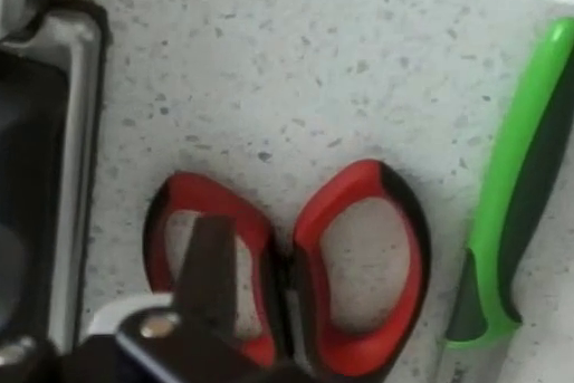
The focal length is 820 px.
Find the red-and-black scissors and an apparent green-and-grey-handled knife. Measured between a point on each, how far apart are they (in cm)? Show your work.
Red-and-black scissors: at (347, 358), depth: about 28.3 cm
Apparent green-and-grey-handled knife: at (531, 143), depth: about 23.5 cm
Gap in the image plane: about 8.9 cm
Depth gap = 28.3 - 23.5 = 4.8 cm
Distance = sqrt(gap in the image plane^2 + depth gap^2) = sqrt(8.9^2 + 4.8^2) = 10.1 cm
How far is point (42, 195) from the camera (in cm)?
22.9
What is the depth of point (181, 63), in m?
0.24
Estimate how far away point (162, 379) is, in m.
0.10
